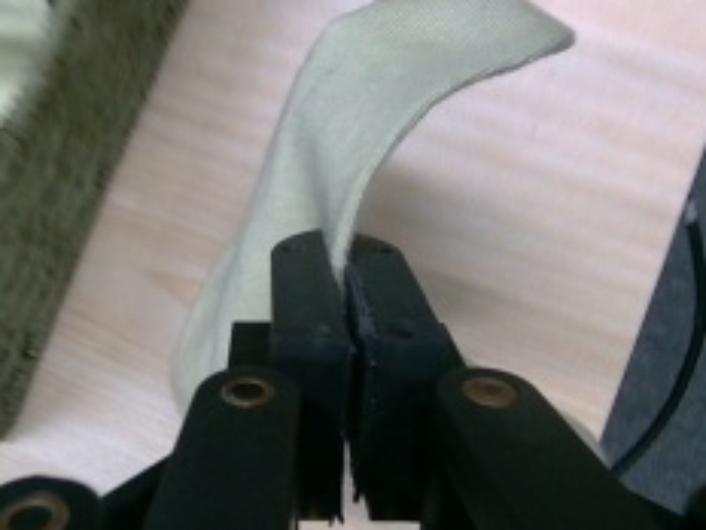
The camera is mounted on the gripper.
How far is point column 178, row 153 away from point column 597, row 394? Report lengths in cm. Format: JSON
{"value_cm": 14.7}
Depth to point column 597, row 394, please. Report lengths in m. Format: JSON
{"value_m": 0.207}
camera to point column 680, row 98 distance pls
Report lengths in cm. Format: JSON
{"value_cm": 21.0}
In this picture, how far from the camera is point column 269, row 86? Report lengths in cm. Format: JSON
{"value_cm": 20.7}
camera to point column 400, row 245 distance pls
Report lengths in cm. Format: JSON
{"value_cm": 20.7}
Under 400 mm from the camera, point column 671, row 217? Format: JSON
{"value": true}
